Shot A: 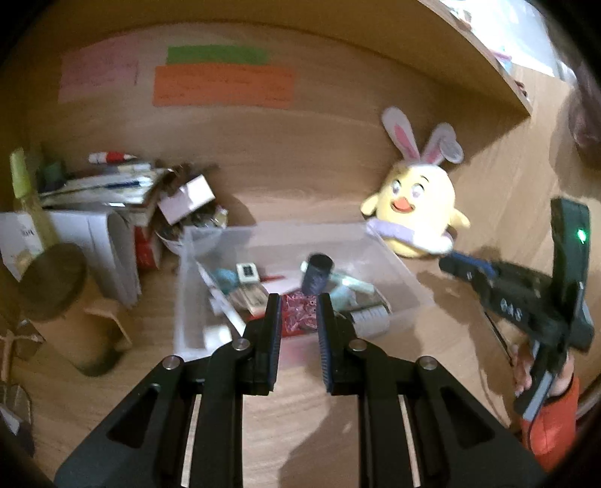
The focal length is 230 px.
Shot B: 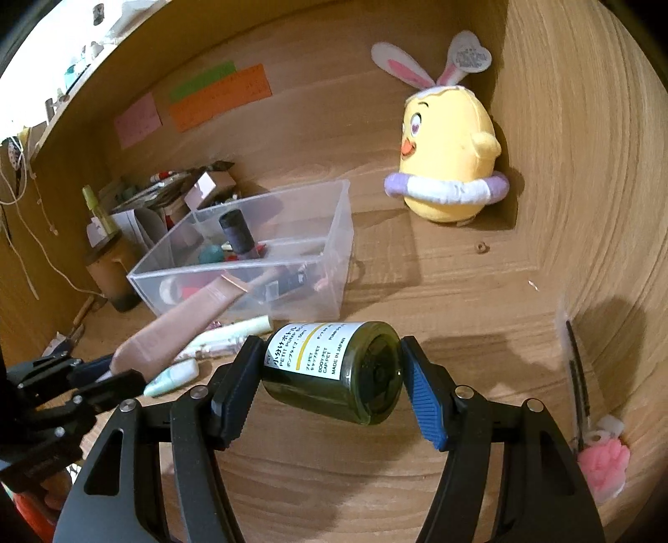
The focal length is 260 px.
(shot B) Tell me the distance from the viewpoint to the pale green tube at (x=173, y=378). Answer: Its depth is about 0.196 m.
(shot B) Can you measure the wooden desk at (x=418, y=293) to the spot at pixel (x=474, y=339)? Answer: About 0.073 m apart.
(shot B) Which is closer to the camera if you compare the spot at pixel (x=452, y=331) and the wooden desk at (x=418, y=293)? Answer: The spot at pixel (x=452, y=331) is in front.
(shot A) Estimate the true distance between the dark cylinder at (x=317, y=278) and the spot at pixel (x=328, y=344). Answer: 0.138 m or so.
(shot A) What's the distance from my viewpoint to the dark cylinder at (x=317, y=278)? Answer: Looks like 0.218 m.
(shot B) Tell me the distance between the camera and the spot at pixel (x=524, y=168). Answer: Roughly 0.211 m.
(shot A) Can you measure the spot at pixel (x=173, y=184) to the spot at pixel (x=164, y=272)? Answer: Estimated: 0.128 m.
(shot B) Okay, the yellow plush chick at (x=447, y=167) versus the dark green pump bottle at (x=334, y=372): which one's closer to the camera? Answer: Should be the dark green pump bottle.
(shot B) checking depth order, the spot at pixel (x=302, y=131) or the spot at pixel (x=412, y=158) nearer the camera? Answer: The spot at pixel (x=412, y=158).
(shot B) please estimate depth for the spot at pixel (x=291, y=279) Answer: It's about 0.207 m away.
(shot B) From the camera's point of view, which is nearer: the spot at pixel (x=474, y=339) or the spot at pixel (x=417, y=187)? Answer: The spot at pixel (x=474, y=339) is closer to the camera.
